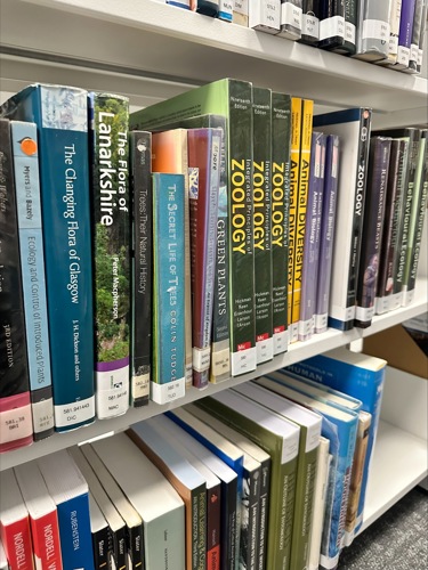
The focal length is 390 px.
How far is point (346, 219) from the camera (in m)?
0.625
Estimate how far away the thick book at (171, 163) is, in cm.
44.6
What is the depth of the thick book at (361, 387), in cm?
76.0
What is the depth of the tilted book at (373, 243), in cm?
65.6
